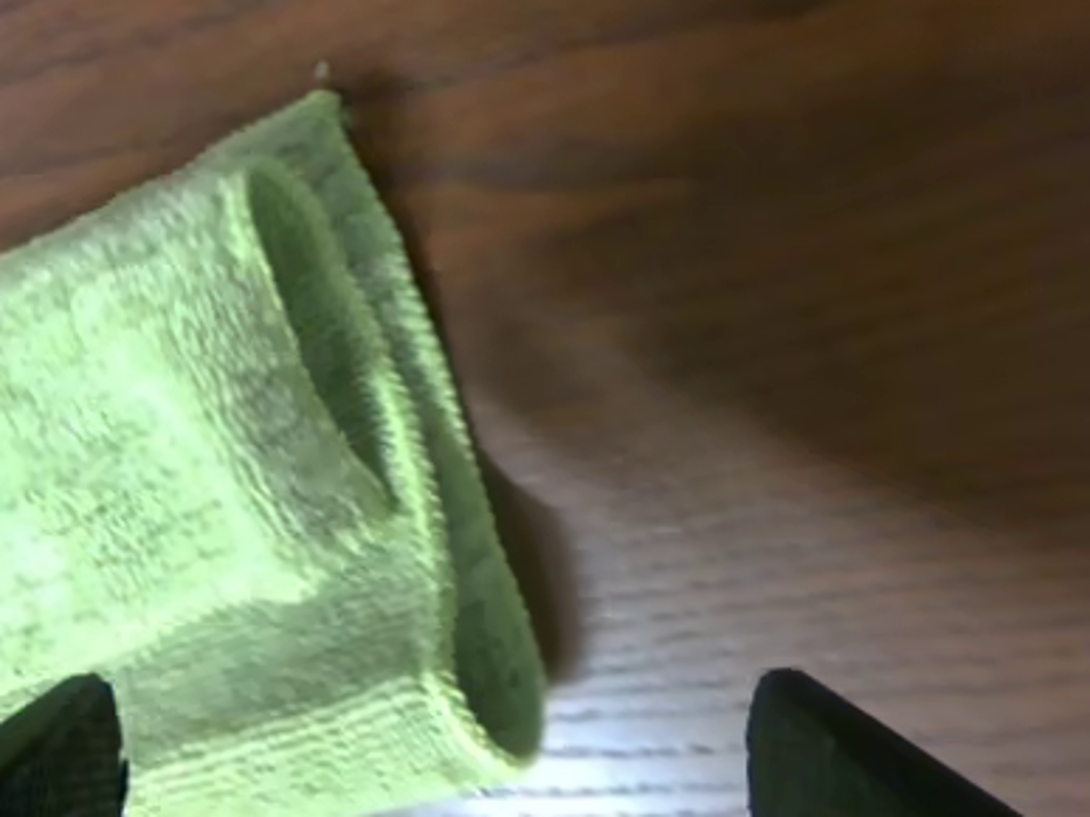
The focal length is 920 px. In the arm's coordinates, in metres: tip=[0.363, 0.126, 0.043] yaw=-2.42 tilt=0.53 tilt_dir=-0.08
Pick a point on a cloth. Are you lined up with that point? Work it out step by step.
Cloth: at (122, 477)
Going straight down, the gripper lands at: (553, 607)
Gap right in the picture ~ -0.064 m
Gap up in the picture ~ 0.021 m
Picture right, in the arm's axes = (cos(yaw), sin(yaw)) = (cos(-2.42), sin(-2.42)) = (-0.751, -0.661)
Picture up, in the arm's axes = (-sin(yaw), cos(yaw)) = (0.661, -0.751)
Move = gap right * picture right + gap up * picture up = -0.064 * (-0.751, -0.661) + 0.021 * (0.661, -0.751) = (0.062, 0.027) m
Goal = tip + move = (0.363, 0.126) + (0.062, 0.027) = (0.425, 0.153) m
Distance to move = sqrt(0.062**2 + 0.027**2) = 0.068 m
Lined up (within 0.02 m)? 0.068 >= 0.02, so no
